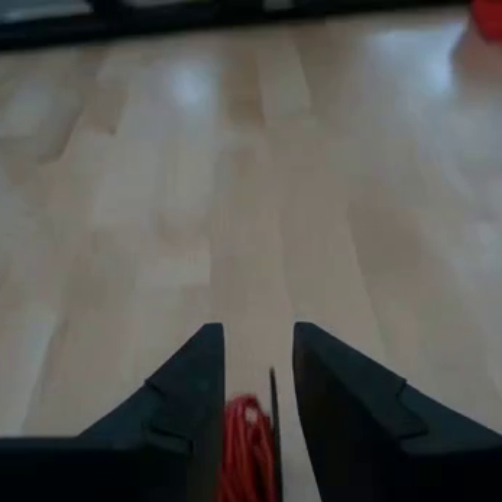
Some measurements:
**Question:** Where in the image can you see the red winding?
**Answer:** x=246, y=440

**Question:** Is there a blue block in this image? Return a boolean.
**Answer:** false

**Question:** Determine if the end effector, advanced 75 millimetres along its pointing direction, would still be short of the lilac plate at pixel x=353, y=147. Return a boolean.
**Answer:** no lilac plate in this image

